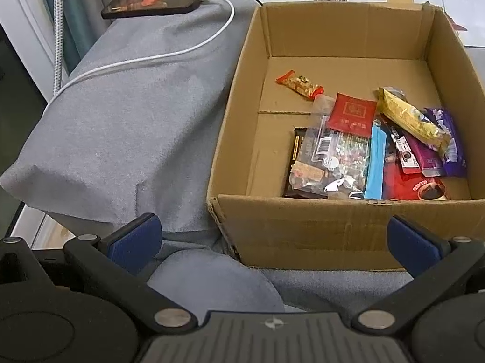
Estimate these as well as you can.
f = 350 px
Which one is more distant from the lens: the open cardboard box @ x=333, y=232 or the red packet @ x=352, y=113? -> The red packet lies farther out.
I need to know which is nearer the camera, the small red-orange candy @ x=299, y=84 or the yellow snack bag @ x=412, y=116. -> The yellow snack bag is closer to the camera.
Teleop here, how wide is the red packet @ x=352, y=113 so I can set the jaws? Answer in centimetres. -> 5.3cm, roughly.
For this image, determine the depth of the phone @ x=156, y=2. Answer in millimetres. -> About 462mm from the camera.
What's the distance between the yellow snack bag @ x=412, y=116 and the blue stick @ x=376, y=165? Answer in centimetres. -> Somewhere around 8.2cm.
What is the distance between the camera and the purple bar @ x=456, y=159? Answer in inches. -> Looks like 14.5in.
